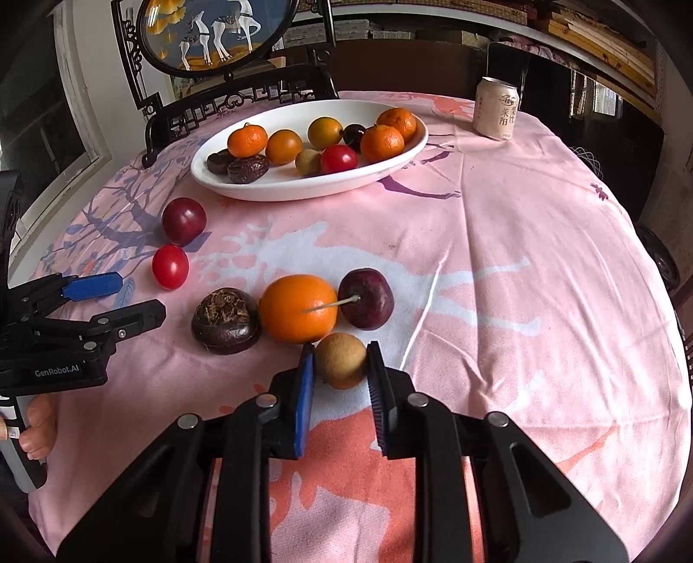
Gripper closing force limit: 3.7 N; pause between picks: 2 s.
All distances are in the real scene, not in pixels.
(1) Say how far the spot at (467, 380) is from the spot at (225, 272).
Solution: 16.6 cm or so.
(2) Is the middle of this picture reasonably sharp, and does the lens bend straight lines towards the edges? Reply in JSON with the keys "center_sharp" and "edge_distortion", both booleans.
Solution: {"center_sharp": true, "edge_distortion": true}
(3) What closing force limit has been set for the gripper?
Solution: The gripper's closing force limit is 3.7 N.
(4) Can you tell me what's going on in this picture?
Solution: A black two-jawed gripper is at a small round tan fruit on a pink patterned tablecloth, with other fruit nearby, a plate of fruit and a can further back, and another gripper at the left.
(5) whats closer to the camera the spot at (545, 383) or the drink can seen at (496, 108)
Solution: The spot at (545, 383) is the nearer one.
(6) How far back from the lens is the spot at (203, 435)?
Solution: About 6.1 cm from the camera.
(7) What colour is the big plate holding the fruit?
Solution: The plate is white.
